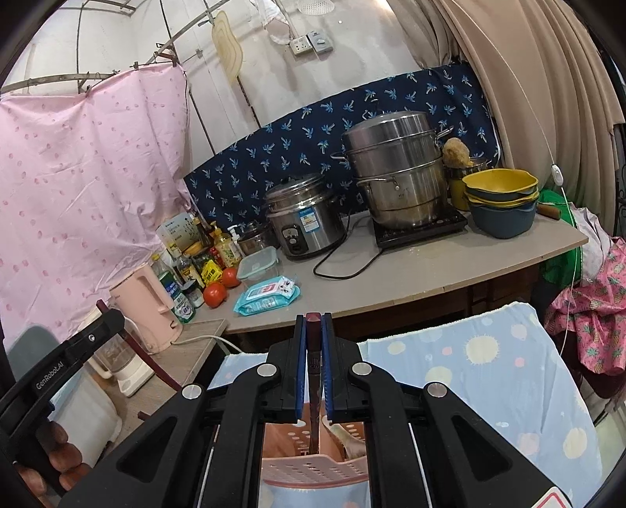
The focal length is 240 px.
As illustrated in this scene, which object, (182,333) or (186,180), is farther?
(186,180)

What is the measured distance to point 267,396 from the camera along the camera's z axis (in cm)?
7.0

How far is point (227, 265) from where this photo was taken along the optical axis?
1012mm

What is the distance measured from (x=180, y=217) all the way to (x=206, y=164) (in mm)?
292

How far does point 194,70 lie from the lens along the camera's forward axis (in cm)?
86.4

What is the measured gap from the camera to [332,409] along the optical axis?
0.07 metres

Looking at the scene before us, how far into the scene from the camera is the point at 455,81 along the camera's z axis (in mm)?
635

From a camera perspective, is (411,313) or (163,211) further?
(163,211)

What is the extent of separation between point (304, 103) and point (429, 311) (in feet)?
3.22

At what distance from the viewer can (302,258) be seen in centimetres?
84.7

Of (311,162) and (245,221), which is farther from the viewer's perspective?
(245,221)

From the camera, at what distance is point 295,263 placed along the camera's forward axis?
86.0 centimetres

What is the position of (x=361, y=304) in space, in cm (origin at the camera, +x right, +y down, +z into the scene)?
(10.4, 9.4, 52.8)

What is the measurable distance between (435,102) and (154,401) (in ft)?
4.36

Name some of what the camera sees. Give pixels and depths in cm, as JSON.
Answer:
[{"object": "pale blue cloth", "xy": [488, 371], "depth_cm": 27.9}]

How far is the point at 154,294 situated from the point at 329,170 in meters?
0.81

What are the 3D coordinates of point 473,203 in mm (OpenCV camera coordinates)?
(419, -157, 526)

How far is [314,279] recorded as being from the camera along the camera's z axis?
2.316 ft
